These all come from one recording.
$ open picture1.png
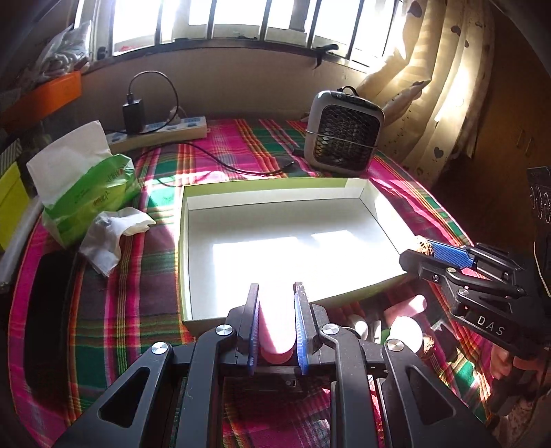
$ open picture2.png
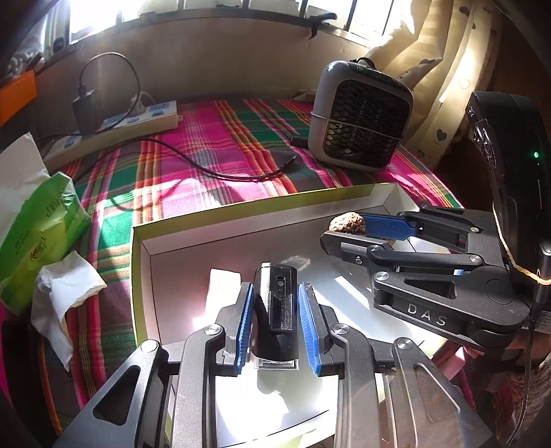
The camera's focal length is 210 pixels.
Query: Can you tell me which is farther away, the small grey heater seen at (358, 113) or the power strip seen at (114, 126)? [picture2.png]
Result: the power strip
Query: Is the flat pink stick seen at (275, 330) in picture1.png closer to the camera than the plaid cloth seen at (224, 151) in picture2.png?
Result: yes
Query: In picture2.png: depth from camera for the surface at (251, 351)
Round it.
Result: 4 inches
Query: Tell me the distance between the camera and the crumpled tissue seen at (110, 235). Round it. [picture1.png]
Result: 7 inches
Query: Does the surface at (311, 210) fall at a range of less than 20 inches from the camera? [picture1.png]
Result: yes
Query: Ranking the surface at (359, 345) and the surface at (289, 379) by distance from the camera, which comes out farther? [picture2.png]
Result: the surface at (289, 379)
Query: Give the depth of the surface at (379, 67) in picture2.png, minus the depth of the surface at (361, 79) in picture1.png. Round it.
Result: -6 inches
